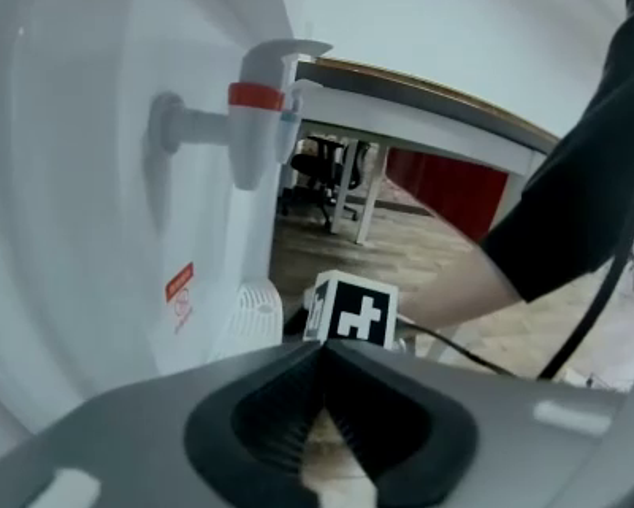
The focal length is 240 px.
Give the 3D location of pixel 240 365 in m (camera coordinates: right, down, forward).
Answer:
(-0.028, 0.042, 0.084)

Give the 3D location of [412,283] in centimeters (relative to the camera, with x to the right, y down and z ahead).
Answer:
(49.7, 15.9, 120.4)

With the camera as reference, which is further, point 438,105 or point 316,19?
point 316,19

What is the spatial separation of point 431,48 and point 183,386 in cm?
271.9

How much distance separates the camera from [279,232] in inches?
56.39

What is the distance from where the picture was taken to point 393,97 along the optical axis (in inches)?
10.60

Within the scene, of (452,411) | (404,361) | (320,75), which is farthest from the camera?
(320,75)

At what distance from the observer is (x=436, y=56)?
5.419ft

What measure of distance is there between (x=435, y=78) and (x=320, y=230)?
185.8 cm

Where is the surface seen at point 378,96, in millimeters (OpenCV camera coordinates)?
(83, -208, 271)

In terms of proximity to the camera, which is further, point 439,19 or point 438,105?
point 439,19

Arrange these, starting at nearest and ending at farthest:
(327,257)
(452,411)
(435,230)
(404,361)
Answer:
(452,411) → (404,361) → (327,257) → (435,230)

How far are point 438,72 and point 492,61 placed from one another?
0.680 metres

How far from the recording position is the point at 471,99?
1841 mm

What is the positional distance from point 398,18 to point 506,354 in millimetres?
2636

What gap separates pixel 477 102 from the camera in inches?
73.01

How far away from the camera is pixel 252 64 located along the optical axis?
0.247 ft

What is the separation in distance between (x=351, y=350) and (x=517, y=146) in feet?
1.389

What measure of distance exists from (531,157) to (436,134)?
0.194 meters

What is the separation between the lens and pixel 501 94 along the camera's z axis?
5.864ft

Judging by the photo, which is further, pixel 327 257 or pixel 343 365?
pixel 327 257

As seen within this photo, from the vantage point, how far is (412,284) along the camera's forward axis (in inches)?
46.89

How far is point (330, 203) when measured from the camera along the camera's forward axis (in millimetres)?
1697
